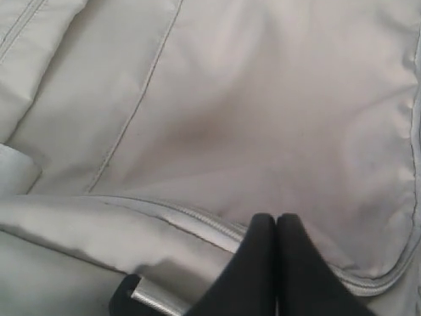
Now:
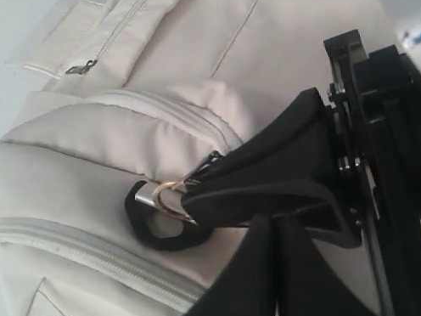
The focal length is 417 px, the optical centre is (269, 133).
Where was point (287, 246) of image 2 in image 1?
on the gripper
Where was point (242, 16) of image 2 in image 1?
[169, 14]
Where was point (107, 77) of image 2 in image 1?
[8, 100]
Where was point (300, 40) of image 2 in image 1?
[240, 40]
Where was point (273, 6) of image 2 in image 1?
[204, 1]
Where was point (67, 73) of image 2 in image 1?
out of view
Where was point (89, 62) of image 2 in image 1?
out of view
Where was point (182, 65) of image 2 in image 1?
[102, 78]
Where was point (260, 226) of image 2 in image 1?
on the gripper
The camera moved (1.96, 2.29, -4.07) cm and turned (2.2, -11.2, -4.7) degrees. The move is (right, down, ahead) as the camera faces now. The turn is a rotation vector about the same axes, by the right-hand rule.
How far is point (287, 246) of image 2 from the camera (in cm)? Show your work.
Match in image 1: it moves with the camera, so can't triangulate
Depth ≈ 9.5 cm
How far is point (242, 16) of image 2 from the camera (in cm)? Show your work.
Match in image 1: (169, 14)
Lens distortion: small
With the camera's turn undone = (169, 14) rotated by (-2.2, 11.2, 4.7) degrees = (262, 30)
Disparity in x = 262 - 242 = 20 px
Pixels from centre = 262 - 269 = -7 px
Depth = (focal length × move right - pixels from centre × move ahead) / disparity = (417 × 1.96 - (-7) × (-4.07)) / 20 = (817.32 - 28.49) / 20 = 788.83 / 20 = 39.4 cm
